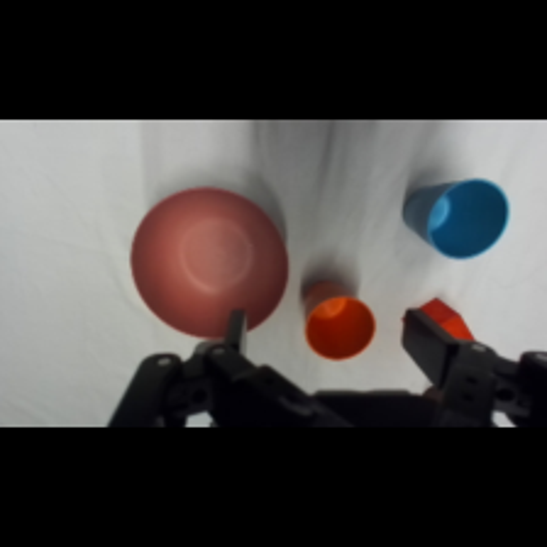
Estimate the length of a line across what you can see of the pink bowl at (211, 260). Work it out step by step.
True span ≈ 17.0 cm
Opposite edges: (133, 263), (286, 263)
Span in pixels = 286 - 133 = 153 px
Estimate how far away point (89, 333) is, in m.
0.413
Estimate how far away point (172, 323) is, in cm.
35.1
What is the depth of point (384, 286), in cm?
39.8
